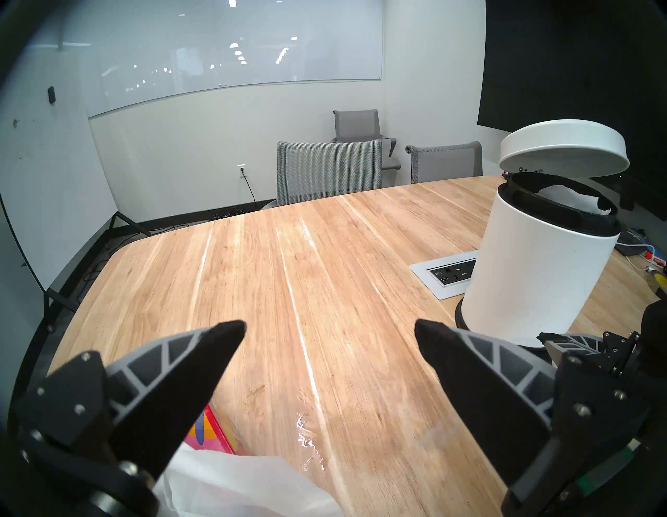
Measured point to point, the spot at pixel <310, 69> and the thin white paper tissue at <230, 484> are 2.74 meters apart.
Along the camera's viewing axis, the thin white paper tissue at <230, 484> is 0.13 meters out.
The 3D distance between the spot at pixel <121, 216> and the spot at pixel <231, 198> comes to 1.07 meters.
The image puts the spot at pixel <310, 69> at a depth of 2.14 meters.
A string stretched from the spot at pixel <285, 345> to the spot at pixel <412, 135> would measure 2.22 meters.
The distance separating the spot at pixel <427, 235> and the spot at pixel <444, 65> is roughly 1.60 meters.
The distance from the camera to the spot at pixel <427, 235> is 0.69 meters.
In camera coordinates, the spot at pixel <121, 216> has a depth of 2.15 meters.
